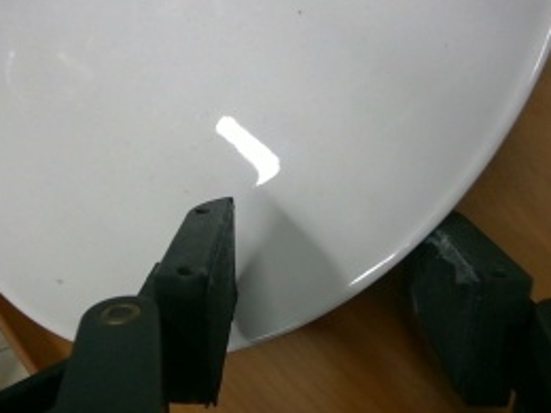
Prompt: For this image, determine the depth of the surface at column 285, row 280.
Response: Around 8.8 centimetres

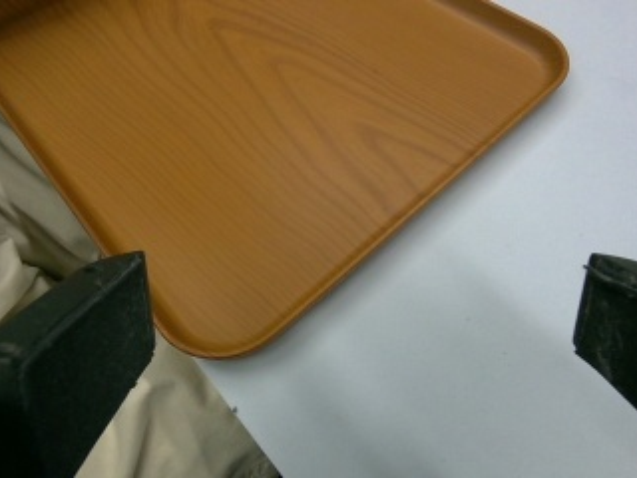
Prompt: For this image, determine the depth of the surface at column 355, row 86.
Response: Around 25.6 centimetres

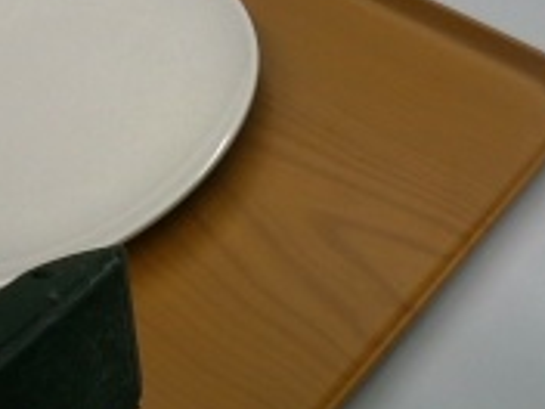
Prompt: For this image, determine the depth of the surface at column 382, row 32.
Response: Around 32.9 centimetres

